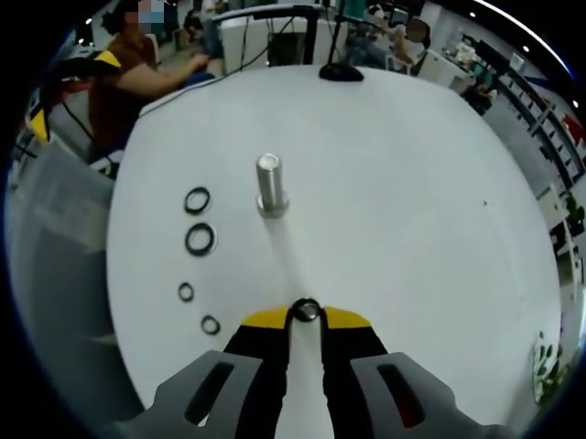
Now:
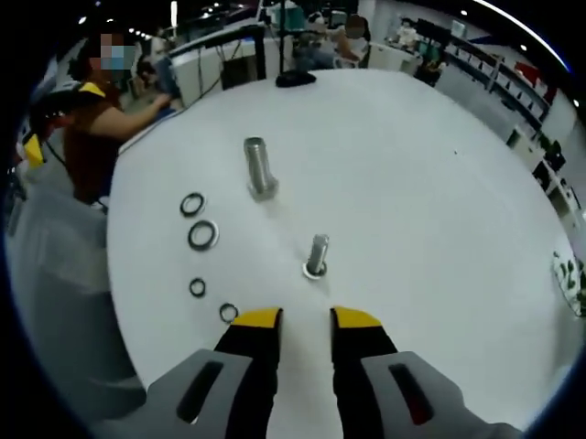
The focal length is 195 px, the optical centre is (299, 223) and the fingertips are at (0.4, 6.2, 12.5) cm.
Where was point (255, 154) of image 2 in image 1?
[269, 176]
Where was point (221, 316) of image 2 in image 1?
[202, 327]
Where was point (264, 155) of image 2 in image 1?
[278, 177]
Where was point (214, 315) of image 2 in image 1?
[197, 324]
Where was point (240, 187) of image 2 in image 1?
[249, 194]
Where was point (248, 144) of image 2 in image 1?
[263, 166]
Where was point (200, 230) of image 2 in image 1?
[199, 233]
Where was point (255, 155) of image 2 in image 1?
[268, 178]
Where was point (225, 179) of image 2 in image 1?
[237, 180]
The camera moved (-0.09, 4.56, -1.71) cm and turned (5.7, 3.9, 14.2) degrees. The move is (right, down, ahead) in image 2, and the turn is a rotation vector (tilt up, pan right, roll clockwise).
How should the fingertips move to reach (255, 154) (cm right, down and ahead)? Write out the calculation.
In image 1: (269, 176)
Lens distortion: too large to triangulate
Depth by eye ≈ 15.8 cm
Right of the camera ≈ -3.8 cm
Down from the camera ≈ -6.0 cm
From the fingertips = (right, down, depth) - fingertips = (-3.8, -6.0, 15.8) - (0.4, 6.2, 12.5) = (-4.2, -12.2, 3.3) cm
Between the fingers? no
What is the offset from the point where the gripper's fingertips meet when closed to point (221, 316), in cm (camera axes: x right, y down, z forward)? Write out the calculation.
In image 1: (202, 327)
Lens distortion: too large to triangulate
Depth by eye ≈ 14.1 cm
Right of the camera ≈ -6.6 cm
Down from the camera ≈ 7.8 cm
From the fingertips = (right, down, depth) - fingertips = (-6.6, 7.8, 14.1) - (0.4, 6.2, 12.5) = (-7.0, 1.6, 1.6) cm
Between the fingers? no
